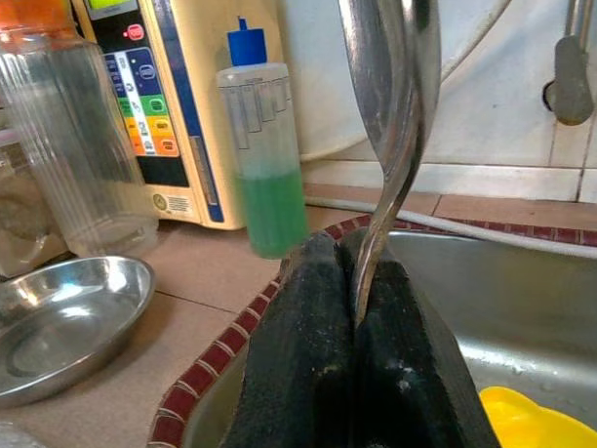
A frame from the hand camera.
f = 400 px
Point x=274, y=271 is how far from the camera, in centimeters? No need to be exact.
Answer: 36 centimeters
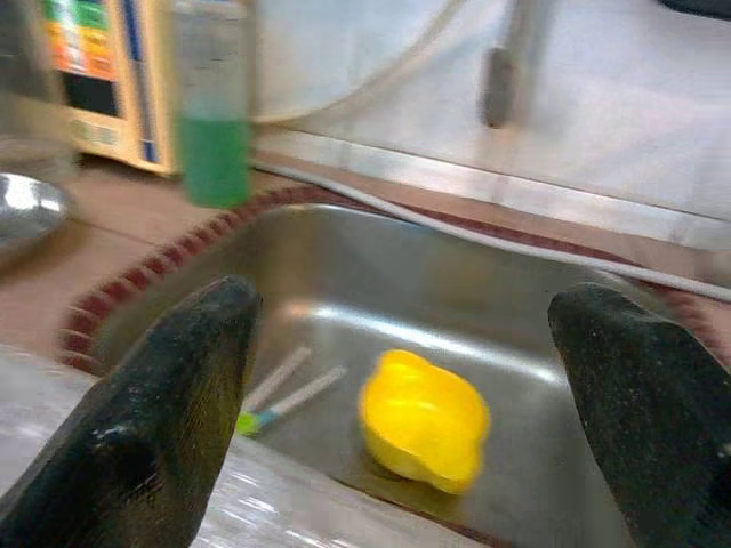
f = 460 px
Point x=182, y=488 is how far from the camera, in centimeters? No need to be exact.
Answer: 6 centimeters
